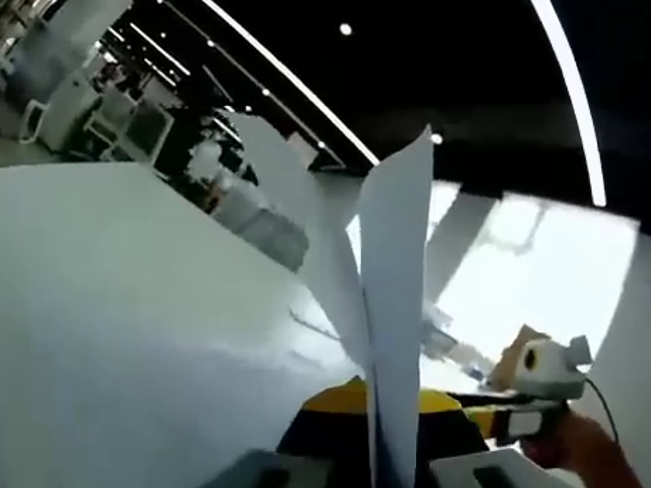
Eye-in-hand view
Query: Can you estimate how far the surface at (531,420) is from the surface at (214,43) in feet?
Result: 19.2 feet
Query: Give the 3D distance separating the surface at (150,341) and the surface at (494,126). (in feet)
Result: 10.5 feet
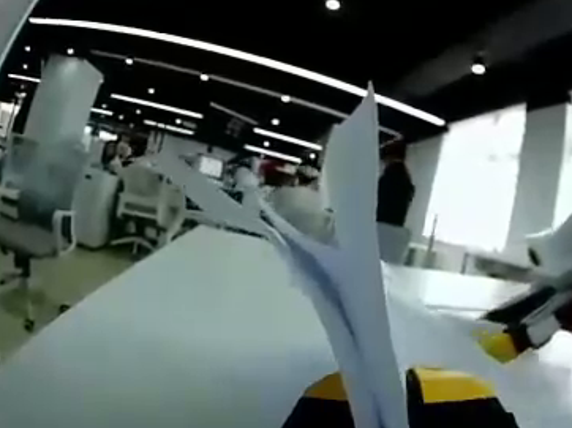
Query: Can you estimate how far the surface at (440,247) is from the surface at (161,234) in feet?
Result: 11.4 feet
Query: Give the 3D distance separating the surface at (533,122) and the surface at (179,326). (in feet)
Result: 13.0 feet
